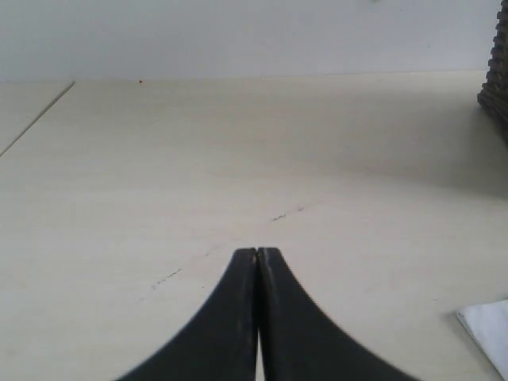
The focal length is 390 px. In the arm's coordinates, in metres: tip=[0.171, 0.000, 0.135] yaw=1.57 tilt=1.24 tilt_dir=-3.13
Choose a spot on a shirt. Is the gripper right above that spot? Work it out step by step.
Shirt: at (488, 325)
Spot straight below the gripper: below the picture
Error right in the picture ≈ 0.152 m
Error up in the picture ≈ 0.066 m
Picture right, in the arm's axes = (cos(yaw), sin(yaw)) = (cos(1.57), sin(1.57)) = (0.001, 1.000)
Picture up, in the arm's axes = (-sin(yaw), cos(yaw)) = (-1.000, 0.001)
Move = error right * picture right + error up * picture up = 0.152 * (0.001, 1.000) + 0.066 * (-1.000, 0.001) = (-0.066, 0.152) m
Goal = tip + move = (0.171, 0.000) + (-0.066, 0.152) = (0.105, 0.152) m
Length of the move = sqrt((-0.066)^2 + 0.152^2) = 0.166 m
Lined up (within 0.02 m)? 0.166 >= 0.02, so no
